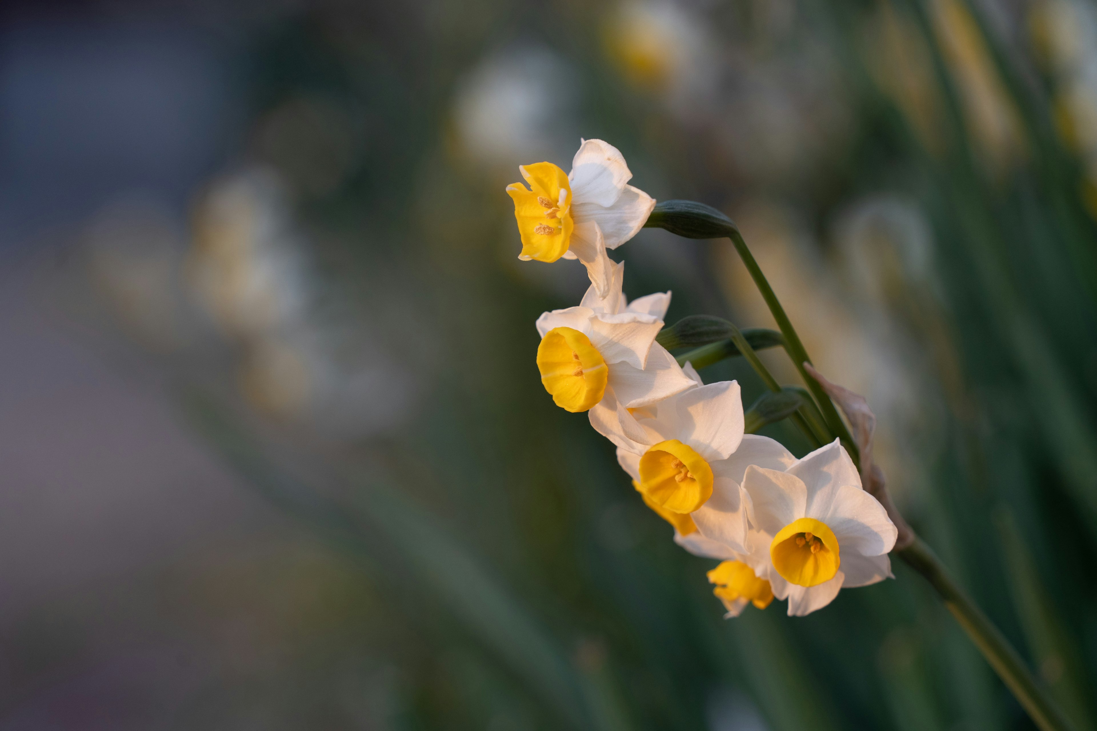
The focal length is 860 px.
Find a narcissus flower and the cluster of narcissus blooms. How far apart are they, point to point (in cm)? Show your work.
Narcissus flower: at (815, 529), depth ≈ 16.3 cm
Cluster of narcissus blooms: at (688, 413), depth ≈ 17.1 cm
Gap in the image plane ≈ 3.1 cm
Depth gap = 17.1 − 16.3 = 0.8 cm
Distance = √(gap in the image plane² + depth gap²) = √(3.1² + 0.8²) = 3.2 cm
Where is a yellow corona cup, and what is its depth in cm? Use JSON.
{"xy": [572, 369], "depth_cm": 17.5}
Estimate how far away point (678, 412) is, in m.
0.171
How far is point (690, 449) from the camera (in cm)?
16.9
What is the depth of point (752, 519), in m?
0.172
